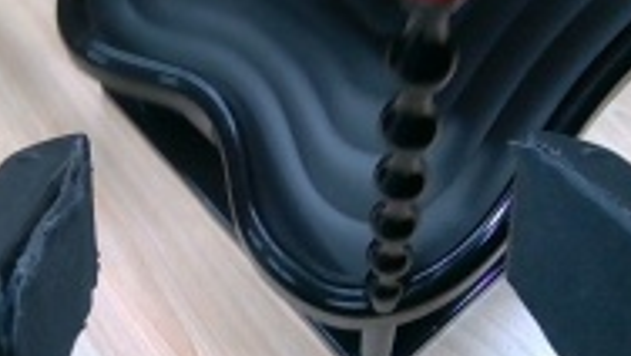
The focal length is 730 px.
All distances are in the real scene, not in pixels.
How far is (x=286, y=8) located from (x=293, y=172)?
84 mm

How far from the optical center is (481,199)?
0.30 m

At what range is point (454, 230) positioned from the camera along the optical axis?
304 millimetres

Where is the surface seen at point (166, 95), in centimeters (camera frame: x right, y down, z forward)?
(-7.6, -4.2, 36.2)

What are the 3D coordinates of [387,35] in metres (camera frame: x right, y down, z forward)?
(0.032, -0.065, 0.335)

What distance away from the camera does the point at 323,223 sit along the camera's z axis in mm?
326

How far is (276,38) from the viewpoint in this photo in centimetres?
35.8

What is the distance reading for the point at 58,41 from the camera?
51.3 cm

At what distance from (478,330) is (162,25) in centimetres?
23.5

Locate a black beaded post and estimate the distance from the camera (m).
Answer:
(407, 146), 0.192 m

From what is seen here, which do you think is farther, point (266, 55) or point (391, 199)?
point (266, 55)

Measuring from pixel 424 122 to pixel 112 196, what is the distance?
31.2cm

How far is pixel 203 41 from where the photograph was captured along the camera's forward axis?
37.1 cm

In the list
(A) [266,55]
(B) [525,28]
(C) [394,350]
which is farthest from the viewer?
(C) [394,350]

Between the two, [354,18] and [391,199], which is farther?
[354,18]

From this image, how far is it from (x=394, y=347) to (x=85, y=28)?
236 millimetres

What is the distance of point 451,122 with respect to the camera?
31.6 cm

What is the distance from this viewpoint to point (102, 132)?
18.68 inches
